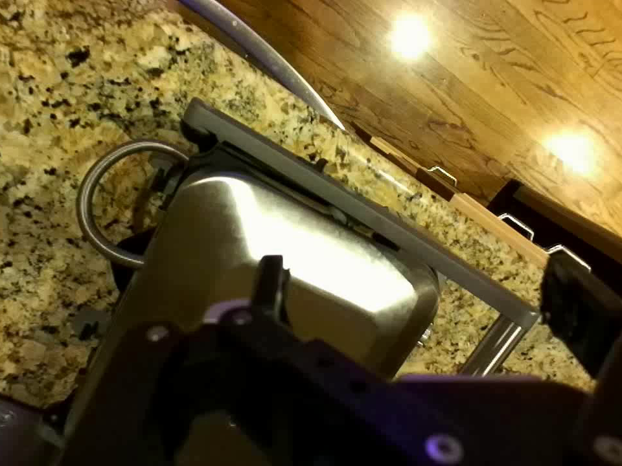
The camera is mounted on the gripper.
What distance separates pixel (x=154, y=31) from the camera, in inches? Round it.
16 in
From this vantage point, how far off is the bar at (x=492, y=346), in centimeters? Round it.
31 cm
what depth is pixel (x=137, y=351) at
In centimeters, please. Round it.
10 cm
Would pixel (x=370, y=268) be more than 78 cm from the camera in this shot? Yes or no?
no
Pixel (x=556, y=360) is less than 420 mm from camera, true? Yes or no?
no
